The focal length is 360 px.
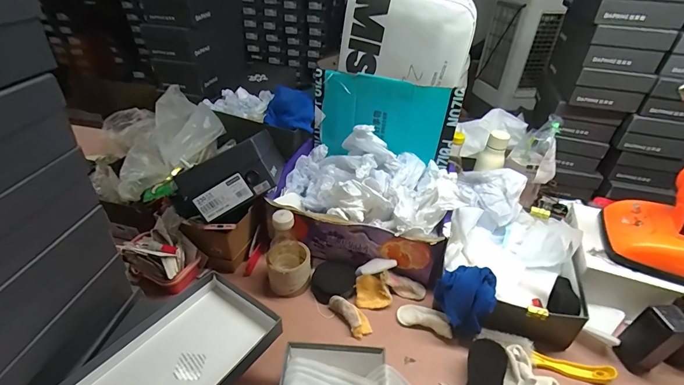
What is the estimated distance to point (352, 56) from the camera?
85.7 cm

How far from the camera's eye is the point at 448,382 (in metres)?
0.618

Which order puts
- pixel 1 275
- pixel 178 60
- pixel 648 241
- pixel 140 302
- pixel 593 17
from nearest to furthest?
pixel 1 275
pixel 140 302
pixel 648 241
pixel 593 17
pixel 178 60

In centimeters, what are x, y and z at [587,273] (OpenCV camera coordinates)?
(48.5, 16.0, 71.2)

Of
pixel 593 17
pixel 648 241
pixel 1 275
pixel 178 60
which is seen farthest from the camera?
pixel 178 60

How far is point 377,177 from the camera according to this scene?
2.783 ft

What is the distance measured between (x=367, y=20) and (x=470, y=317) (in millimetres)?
653

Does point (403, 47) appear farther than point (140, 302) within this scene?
Yes

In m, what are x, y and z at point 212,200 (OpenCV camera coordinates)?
(-0.245, 0.016, 0.679)

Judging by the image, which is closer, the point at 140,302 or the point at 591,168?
the point at 140,302

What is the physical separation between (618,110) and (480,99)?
167.5 cm

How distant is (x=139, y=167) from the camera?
2.746 ft

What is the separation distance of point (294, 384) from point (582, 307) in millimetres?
529

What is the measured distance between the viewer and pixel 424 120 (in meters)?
0.870

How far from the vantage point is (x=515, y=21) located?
2.111 metres

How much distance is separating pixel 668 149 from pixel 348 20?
0.863m

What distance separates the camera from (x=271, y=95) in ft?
3.502

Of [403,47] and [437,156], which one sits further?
[437,156]

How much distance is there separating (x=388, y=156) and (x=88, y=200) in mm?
598

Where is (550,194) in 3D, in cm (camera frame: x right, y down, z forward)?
(57.2, 0.6, 98.9)

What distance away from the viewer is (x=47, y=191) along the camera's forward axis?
42.6 centimetres

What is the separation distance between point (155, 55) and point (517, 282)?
1.164 m

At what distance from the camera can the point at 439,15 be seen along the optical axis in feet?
2.436
